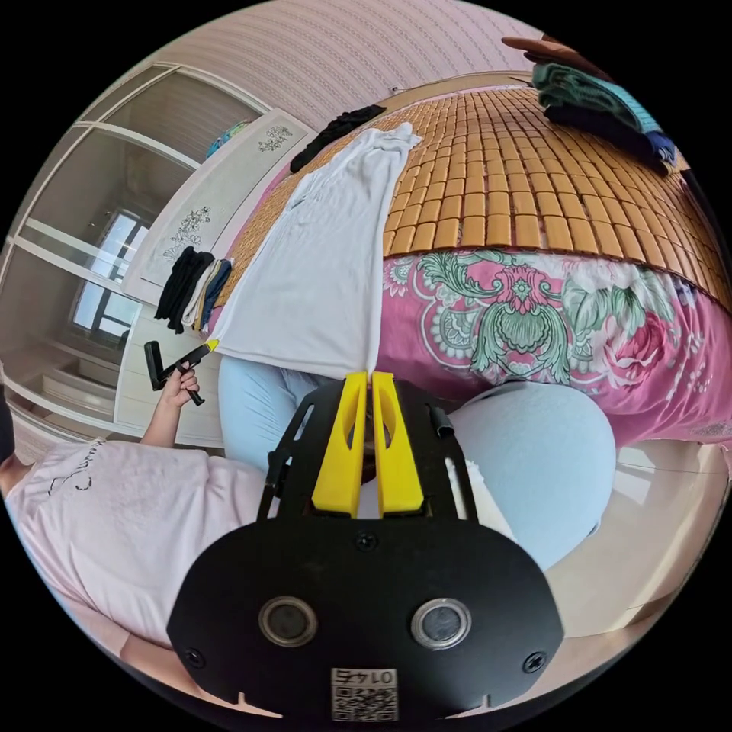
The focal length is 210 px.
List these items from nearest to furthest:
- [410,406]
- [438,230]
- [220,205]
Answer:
[410,406] → [438,230] → [220,205]

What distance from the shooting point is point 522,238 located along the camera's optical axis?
0.120 metres

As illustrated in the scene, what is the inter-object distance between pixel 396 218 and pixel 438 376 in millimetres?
183

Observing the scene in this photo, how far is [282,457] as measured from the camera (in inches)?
2.74

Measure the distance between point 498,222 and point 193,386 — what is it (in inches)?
23.28

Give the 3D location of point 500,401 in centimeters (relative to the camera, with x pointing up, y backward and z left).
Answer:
(-2.0, -13.7, -9.8)

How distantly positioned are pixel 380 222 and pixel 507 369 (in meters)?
0.212

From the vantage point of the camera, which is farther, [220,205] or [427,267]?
[220,205]

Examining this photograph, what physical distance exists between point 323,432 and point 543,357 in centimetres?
15.1

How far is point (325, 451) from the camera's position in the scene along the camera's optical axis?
7.3 centimetres

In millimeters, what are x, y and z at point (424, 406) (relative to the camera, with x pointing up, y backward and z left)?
(-14, -90, -25)

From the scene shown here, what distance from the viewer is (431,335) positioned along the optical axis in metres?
0.174

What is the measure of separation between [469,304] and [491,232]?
0.226 ft

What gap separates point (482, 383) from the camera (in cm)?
15.8

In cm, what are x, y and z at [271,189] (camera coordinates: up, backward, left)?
(116.4, -98.1, 59.7)

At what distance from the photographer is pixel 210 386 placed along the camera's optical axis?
1213 millimetres

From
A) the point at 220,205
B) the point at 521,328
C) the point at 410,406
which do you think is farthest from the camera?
the point at 220,205

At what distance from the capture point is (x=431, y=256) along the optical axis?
0.171 metres

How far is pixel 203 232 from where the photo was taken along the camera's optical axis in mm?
845

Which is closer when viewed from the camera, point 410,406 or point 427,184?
point 410,406

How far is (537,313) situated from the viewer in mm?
117

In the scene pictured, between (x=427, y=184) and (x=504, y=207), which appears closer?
(x=504, y=207)

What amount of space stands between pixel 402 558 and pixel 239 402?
18.85 inches
